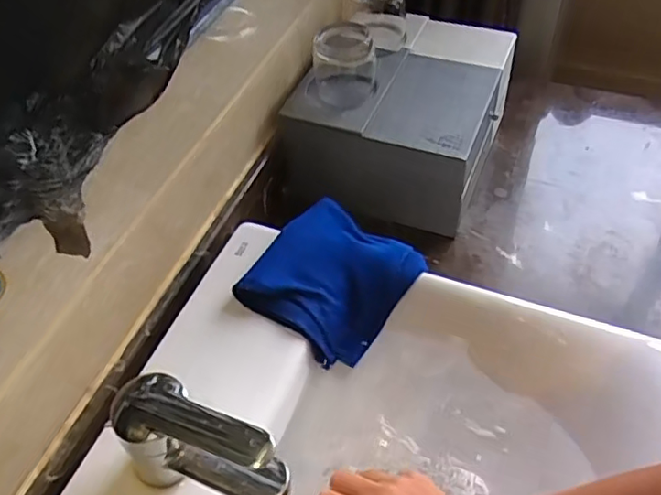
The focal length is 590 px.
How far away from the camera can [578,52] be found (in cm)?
116.8

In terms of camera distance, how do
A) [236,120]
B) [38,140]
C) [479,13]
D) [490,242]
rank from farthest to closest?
[479,13], [490,242], [236,120], [38,140]

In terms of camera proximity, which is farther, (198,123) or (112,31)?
(198,123)

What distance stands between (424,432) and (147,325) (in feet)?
0.905

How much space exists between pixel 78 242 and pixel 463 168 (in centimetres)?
41.2

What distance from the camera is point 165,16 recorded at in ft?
1.387

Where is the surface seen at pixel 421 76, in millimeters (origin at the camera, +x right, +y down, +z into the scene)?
(114, -214, 735)

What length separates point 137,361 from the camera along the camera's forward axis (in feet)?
1.820

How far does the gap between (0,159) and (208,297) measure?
0.768 feet

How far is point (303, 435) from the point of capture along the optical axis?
0.523m

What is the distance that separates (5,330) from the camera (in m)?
0.428

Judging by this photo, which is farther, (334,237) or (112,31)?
(334,237)

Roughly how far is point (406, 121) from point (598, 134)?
329 millimetres

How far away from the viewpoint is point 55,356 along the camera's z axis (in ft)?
1.564

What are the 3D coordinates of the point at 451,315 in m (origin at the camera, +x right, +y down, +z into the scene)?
(0.109, 0.061, 0.529)

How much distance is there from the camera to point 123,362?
21.59 inches

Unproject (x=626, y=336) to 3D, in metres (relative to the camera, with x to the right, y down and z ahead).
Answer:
(0.246, 0.074, 0.489)

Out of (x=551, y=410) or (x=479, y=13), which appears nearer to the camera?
(x=551, y=410)

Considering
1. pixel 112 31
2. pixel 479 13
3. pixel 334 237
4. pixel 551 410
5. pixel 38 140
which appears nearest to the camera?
pixel 38 140

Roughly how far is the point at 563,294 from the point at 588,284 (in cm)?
3.0

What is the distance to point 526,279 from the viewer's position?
0.691 meters

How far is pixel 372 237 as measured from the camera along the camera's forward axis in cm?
57.7

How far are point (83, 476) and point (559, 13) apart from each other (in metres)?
1.076
